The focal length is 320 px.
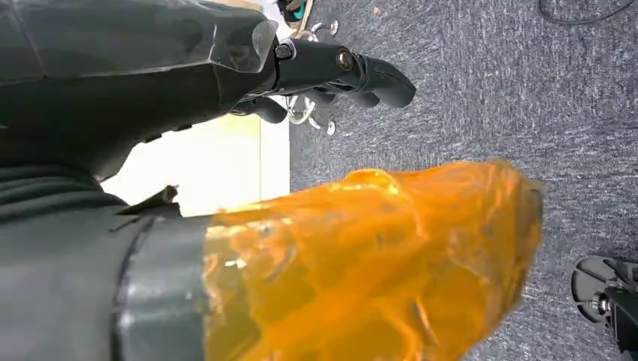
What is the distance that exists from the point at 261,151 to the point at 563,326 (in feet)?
2.833

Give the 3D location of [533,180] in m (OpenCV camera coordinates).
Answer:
(0.281, -0.002, 0.429)

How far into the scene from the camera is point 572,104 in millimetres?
388

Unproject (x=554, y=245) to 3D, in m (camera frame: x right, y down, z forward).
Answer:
(0.298, 0.082, 0.415)

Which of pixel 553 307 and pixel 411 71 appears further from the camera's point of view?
pixel 411 71

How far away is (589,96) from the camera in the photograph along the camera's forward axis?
37.5cm

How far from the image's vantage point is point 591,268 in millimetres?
377

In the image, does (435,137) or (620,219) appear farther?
(435,137)

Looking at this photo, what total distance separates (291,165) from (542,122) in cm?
74.0

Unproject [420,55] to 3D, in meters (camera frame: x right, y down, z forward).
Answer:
(0.171, -0.228, 0.575)

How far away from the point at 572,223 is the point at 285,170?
823 millimetres

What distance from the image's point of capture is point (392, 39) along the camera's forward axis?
630 millimetres

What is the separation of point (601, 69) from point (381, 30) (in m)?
0.399

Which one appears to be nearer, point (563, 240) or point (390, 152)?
point (563, 240)

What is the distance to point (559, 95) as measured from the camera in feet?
1.309

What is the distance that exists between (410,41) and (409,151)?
0.663 ft

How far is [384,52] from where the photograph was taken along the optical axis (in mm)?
654

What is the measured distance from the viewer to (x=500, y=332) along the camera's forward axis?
1.573 feet

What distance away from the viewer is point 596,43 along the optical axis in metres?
0.367

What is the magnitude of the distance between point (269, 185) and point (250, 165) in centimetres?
9.3

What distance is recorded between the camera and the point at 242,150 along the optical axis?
1010 millimetres
